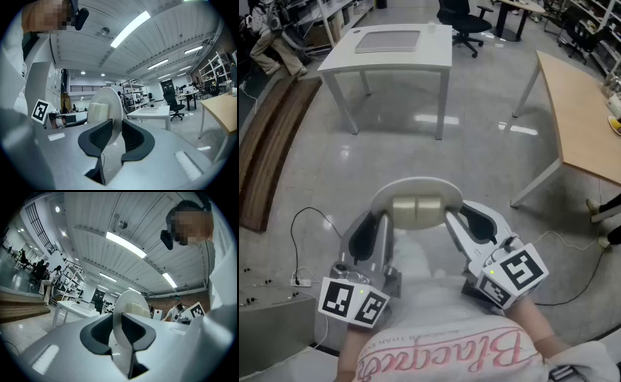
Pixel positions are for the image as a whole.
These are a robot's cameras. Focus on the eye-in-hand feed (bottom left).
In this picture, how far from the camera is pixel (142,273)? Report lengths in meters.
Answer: 2.47
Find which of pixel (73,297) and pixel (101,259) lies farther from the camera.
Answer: pixel (73,297)
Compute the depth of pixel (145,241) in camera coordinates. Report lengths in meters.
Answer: 1.21
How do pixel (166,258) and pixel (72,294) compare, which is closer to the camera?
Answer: pixel (166,258)
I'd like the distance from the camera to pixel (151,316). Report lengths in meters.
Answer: 2.87
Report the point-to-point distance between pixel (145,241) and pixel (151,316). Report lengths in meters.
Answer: 3.74
